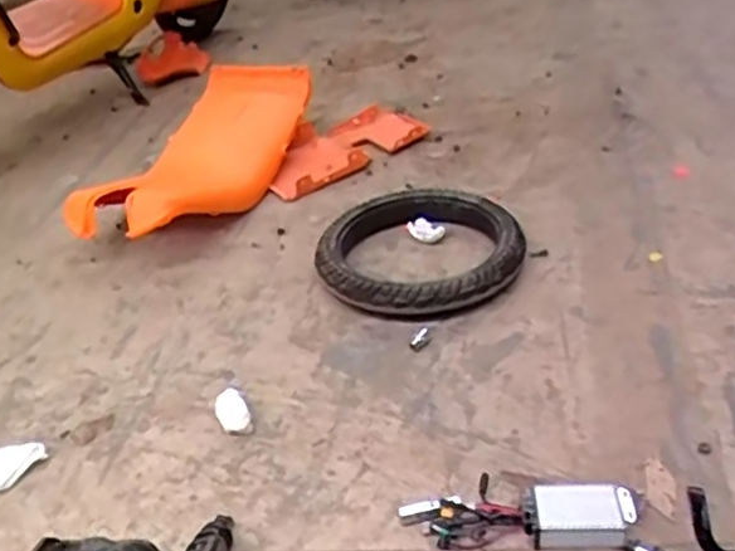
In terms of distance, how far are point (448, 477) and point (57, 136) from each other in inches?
62.86

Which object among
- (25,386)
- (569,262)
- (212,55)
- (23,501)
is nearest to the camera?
(23,501)

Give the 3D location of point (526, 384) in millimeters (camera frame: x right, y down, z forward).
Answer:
(241, 165, 1216)

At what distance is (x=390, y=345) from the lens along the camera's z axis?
131.5cm

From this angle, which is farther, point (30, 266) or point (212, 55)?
point (212, 55)

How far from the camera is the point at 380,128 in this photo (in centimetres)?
196.5

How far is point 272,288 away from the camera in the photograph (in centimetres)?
146.9

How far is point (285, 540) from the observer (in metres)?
1.007

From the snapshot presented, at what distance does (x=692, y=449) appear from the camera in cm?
108.2

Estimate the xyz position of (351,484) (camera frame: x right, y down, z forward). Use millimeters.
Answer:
(-21, 280, 1073)

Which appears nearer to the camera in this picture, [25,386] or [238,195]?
[25,386]

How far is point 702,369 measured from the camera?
3.986 ft

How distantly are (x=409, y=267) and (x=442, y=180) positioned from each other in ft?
1.335

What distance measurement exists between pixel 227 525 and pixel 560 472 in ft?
1.447

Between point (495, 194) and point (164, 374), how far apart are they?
0.856 meters

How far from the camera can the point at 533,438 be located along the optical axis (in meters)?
1.123

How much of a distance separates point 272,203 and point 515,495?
3.041 feet

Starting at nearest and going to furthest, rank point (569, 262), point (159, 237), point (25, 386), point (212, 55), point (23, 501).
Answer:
point (23, 501) < point (25, 386) < point (569, 262) < point (159, 237) < point (212, 55)

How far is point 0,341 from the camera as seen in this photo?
1.408 metres

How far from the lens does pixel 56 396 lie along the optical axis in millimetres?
1269

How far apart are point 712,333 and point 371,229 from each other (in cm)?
63.3

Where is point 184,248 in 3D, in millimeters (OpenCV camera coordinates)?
(-369, -55, 1616)

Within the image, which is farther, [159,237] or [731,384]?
[159,237]
